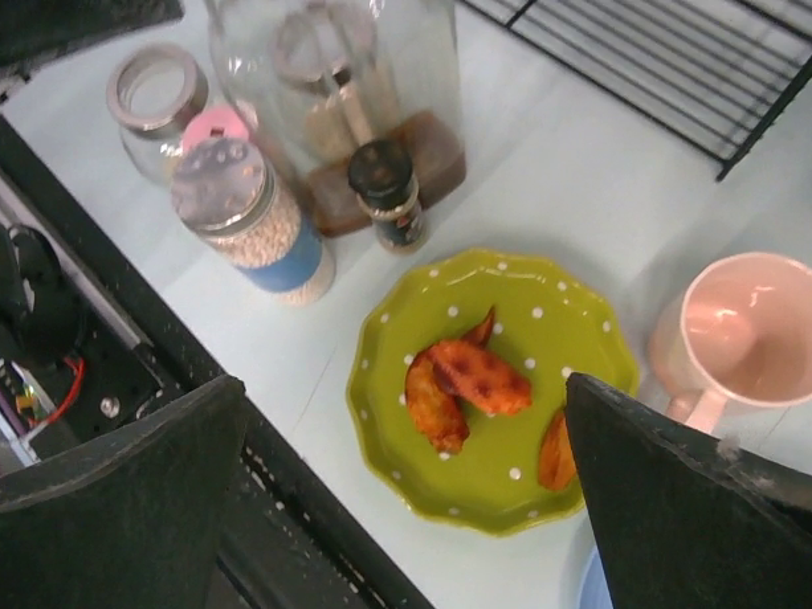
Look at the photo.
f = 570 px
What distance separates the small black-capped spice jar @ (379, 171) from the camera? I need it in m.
0.347 m.
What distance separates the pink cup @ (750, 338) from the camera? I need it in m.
0.385 m.
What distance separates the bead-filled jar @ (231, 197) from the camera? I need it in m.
0.307 m.
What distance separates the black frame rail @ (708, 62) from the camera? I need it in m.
0.450 m.
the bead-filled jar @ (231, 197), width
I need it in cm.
5.3 cm.
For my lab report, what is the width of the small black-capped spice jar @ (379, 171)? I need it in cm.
3.8 cm.
